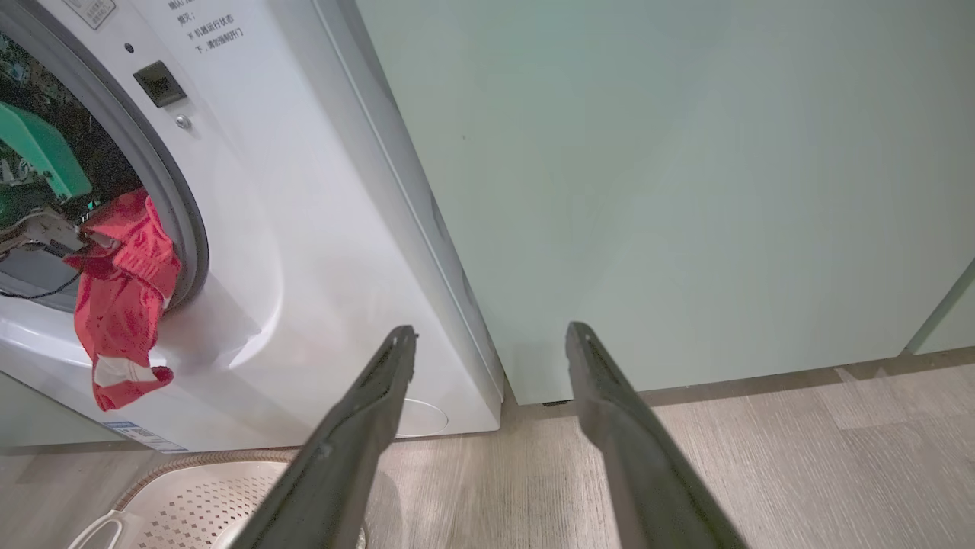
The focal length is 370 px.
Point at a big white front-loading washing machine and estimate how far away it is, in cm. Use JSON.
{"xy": [255, 128], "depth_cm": 21.3}
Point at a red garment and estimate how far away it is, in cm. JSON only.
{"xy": [130, 273], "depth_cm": 29.5}
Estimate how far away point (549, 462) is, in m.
0.475
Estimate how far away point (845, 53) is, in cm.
18.7
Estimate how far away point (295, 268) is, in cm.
29.1
